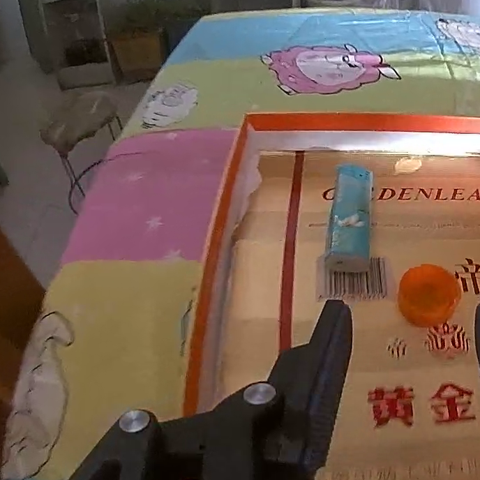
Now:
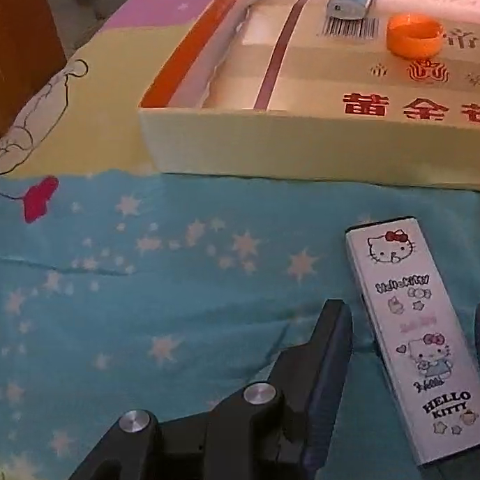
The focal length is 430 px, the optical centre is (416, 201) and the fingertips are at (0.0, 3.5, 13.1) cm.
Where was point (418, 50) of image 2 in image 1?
[433, 312]
